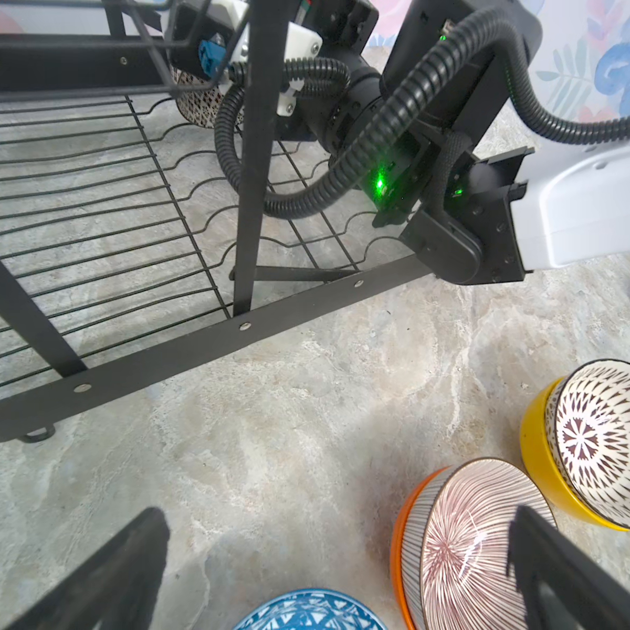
The distance separating the yellow bowl at [541, 466] from the fingertips is 10 inches.
Before approaching the dish rack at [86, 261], the arm must first move 8 inches left and 0 inches up.
To reach the blue bowl at [317, 609], the hand has to go left.
In the eye-in-hand camera, the up/down gap between the gripper's aim and the blue bowl at [317, 609] is 5 inches down.
The along-axis distance from the fingertips to the dish rack works out to 8 inches.
